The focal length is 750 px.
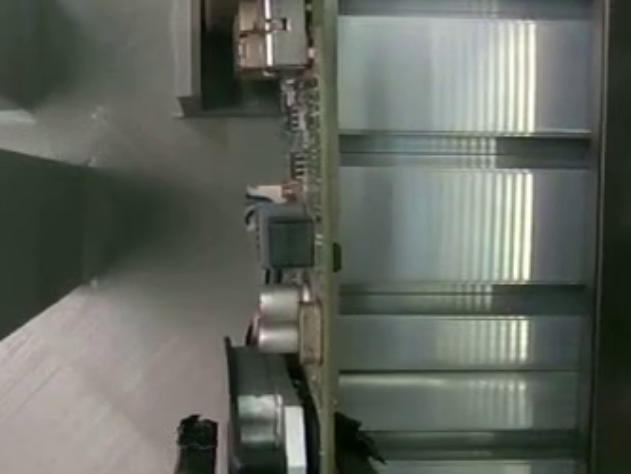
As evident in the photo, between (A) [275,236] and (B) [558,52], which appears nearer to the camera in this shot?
(A) [275,236]

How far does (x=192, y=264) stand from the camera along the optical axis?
0.19 metres

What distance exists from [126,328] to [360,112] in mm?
84

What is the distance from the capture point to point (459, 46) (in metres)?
0.20

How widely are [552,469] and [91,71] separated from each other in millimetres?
162

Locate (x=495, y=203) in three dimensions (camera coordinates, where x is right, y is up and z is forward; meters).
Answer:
(0.048, 0.009, 0.205)

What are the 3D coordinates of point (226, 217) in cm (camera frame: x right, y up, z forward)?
(-2.3, 0.5, 19.1)

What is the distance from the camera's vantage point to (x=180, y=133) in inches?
7.40

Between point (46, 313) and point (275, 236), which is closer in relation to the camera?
point (275, 236)

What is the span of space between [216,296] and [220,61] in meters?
0.06

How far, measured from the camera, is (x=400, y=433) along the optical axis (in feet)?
0.68

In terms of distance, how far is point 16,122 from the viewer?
0.18 metres

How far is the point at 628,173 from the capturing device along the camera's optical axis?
0.19 meters

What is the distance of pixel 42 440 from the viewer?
189 millimetres

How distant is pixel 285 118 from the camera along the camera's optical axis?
177 millimetres

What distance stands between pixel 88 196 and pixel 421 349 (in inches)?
3.82

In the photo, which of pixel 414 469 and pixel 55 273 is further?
pixel 414 469
